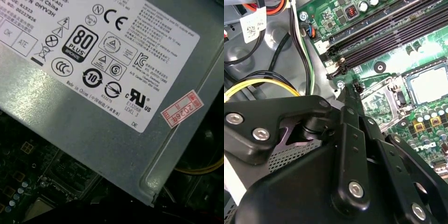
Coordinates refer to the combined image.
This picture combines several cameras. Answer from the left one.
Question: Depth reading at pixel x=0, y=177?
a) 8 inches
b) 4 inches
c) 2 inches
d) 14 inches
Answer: a

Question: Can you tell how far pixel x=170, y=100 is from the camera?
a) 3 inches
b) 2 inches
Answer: a

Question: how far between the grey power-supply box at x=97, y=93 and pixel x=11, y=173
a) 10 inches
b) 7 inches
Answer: b

